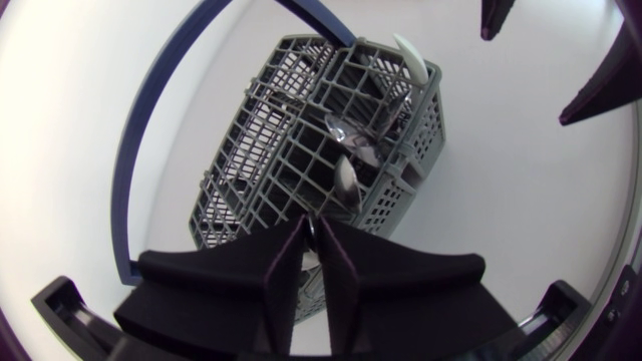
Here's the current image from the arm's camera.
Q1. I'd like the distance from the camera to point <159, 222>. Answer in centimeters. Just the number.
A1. 56.0

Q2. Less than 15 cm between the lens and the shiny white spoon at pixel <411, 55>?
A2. Yes.

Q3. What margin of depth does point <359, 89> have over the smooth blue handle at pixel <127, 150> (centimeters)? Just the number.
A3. 5.2

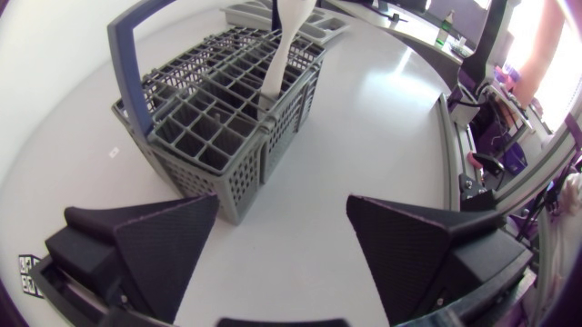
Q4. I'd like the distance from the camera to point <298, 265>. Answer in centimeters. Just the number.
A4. 19.6

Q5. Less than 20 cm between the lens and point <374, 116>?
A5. No.

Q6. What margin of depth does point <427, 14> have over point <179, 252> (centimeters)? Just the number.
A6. 102.4

